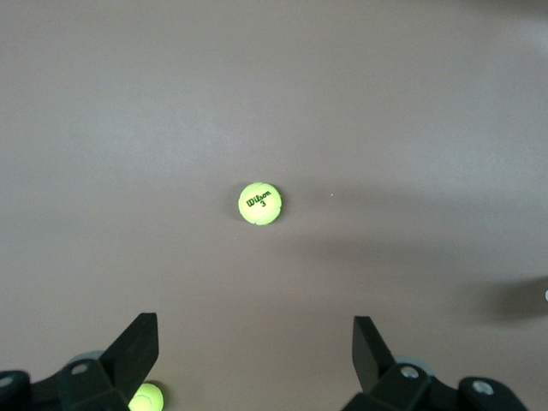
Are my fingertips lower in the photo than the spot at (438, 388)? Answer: no
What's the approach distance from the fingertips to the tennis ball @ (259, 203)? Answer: around 35.4 centimetres
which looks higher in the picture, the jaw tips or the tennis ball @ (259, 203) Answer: the tennis ball @ (259, 203)
